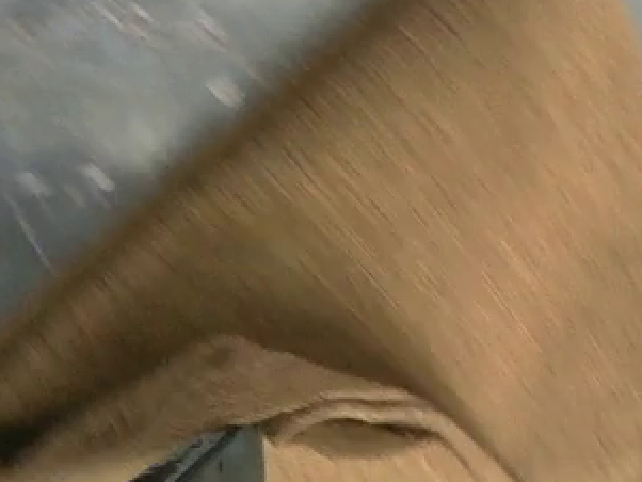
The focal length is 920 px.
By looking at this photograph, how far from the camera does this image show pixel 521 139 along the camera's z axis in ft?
0.642

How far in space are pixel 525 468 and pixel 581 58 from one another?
0.383 ft

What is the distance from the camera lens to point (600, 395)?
0.249 meters

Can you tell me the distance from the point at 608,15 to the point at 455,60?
0.040 metres

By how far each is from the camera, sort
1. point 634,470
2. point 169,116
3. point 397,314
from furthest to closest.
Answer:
point 634,470, point 397,314, point 169,116

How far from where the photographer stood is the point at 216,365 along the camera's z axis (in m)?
0.179

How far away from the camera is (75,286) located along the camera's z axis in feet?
0.557

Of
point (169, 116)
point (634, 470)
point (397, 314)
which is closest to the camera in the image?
point (169, 116)

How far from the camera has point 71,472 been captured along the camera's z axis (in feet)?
0.567

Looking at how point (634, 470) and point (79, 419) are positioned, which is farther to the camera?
point (634, 470)

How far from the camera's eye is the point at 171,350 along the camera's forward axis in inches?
7.11

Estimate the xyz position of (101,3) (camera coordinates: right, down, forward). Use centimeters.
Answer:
(-3.3, -3.6, 15.2)

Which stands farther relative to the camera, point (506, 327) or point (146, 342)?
point (506, 327)

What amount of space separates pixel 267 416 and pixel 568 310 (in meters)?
0.090

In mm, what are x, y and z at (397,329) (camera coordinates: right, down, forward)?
(17, 20, 203)

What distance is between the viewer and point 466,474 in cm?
23.2

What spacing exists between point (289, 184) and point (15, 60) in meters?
0.051

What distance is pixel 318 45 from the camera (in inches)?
6.77

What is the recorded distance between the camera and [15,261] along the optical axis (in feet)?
0.538

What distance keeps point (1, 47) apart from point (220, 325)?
0.207 feet

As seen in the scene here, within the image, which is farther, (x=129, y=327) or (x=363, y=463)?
(x=363, y=463)

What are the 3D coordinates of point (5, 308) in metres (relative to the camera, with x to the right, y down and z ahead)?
(-0.053, 0.012, 0.167)

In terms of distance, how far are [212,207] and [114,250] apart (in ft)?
0.061
